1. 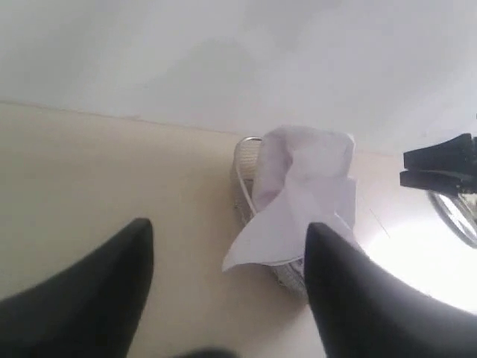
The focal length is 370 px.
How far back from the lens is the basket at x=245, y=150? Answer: 69.7 centimeters
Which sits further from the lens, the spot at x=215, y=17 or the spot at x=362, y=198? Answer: the spot at x=362, y=198
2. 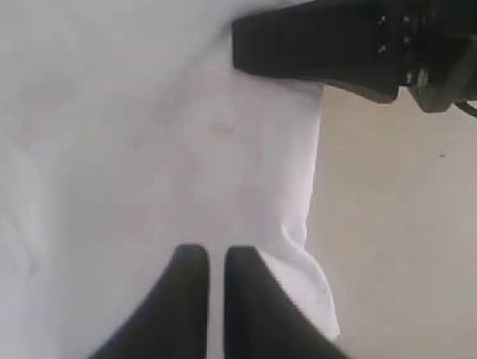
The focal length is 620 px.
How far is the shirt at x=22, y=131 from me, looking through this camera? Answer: 28.4 centimeters
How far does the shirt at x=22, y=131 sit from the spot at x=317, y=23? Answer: 14.5 centimeters
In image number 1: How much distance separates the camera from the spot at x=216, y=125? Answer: 66.7 centimeters
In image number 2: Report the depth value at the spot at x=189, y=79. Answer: 31.6 centimeters
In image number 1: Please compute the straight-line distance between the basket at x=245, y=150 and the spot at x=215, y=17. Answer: 29.3 centimeters
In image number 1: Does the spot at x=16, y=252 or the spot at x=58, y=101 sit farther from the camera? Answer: the spot at x=58, y=101
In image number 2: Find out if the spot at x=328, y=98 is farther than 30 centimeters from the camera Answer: yes
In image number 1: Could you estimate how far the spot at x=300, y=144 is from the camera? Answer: 51.7 centimeters
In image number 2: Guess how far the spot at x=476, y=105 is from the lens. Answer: 42.2 centimeters
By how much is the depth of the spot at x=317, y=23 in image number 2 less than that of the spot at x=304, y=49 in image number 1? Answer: 30.1 centimeters
